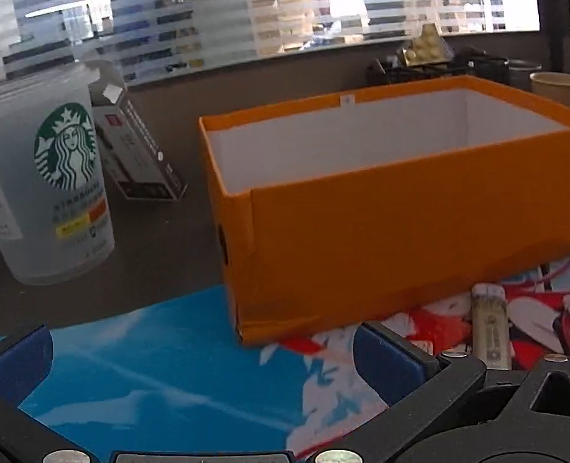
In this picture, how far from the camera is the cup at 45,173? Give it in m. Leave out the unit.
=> 0.336
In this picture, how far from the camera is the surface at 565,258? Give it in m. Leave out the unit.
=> 0.324
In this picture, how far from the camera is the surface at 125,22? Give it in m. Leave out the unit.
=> 0.481
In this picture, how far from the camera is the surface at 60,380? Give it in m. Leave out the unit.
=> 0.266
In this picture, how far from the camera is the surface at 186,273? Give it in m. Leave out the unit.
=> 0.379
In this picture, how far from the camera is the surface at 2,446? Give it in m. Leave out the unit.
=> 0.056
